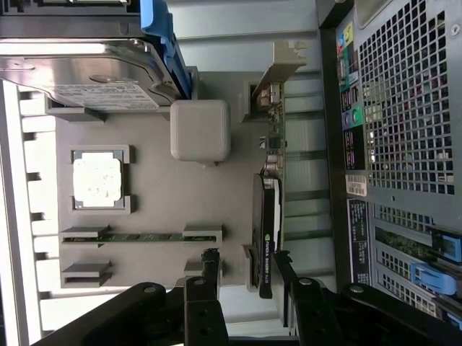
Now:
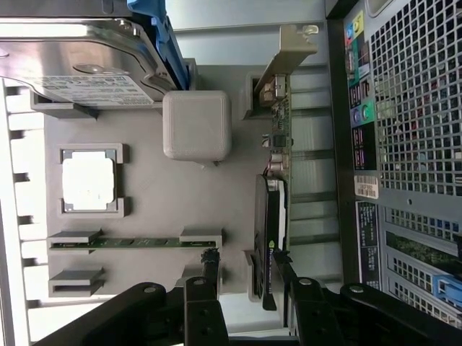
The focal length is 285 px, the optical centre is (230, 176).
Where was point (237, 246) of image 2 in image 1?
[236, 241]
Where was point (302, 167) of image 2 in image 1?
[296, 167]
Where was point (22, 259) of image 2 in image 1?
[34, 253]
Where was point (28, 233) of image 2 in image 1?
[40, 229]
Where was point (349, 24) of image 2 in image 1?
[341, 33]
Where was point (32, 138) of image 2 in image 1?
[44, 139]
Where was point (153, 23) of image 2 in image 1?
[162, 42]
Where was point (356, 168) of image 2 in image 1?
[347, 168]
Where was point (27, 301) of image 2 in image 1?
[39, 293]
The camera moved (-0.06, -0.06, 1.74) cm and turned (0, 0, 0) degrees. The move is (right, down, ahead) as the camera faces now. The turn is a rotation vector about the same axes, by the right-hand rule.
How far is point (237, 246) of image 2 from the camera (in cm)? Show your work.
In image 1: (236, 241)
Lens distortion: small
Corrected for the turn = (236, 241) rotated by (0, 0, 0) degrees = (236, 241)
Shift in y = 241 - 246 = -5 px, too small to triangulate
Depth ≈ 25.9 cm
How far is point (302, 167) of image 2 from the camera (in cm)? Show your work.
In image 1: (296, 167)
Lens distortion: small
Corrected for the turn = (296, 167) rotated by (0, 0, 0) degrees = (296, 167)
Shift in x = 296 - 302 = -6 px, too small to triangulate
Depth ≈ 26.4 cm
